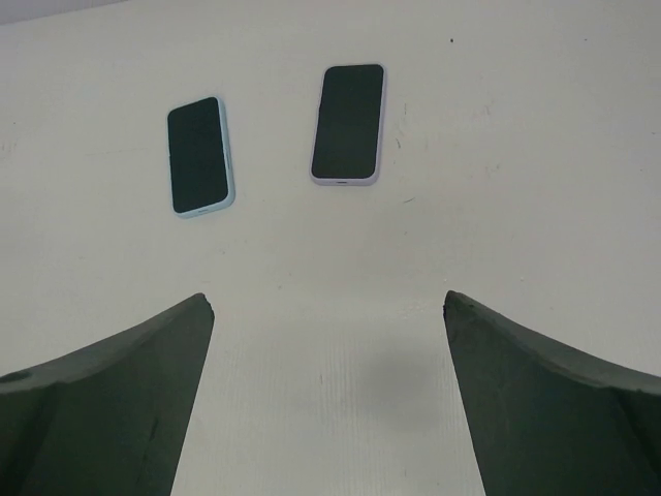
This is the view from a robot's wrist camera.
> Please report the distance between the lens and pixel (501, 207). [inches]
That's 15.6 inches.
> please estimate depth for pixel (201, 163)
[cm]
Looks like 47.1 centimeters.
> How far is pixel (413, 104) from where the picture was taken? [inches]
The depth is 17.6 inches.
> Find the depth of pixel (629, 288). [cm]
It's 35.3 centimeters away.
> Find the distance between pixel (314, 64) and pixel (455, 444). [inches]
It's about 17.3 inches.
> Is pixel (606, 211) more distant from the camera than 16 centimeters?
yep
